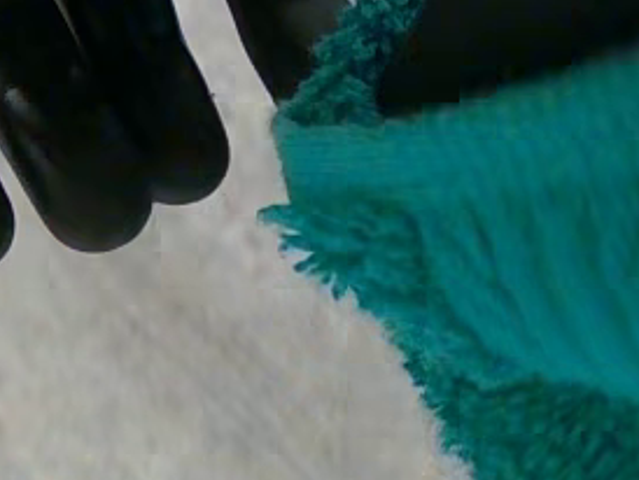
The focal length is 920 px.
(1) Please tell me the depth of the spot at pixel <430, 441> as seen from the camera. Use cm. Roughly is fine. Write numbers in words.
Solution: seventy-three centimetres
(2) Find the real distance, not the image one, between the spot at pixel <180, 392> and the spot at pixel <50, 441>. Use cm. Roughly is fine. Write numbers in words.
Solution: ten centimetres
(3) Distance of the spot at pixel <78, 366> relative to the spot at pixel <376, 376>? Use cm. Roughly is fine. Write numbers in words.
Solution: twenty-four centimetres
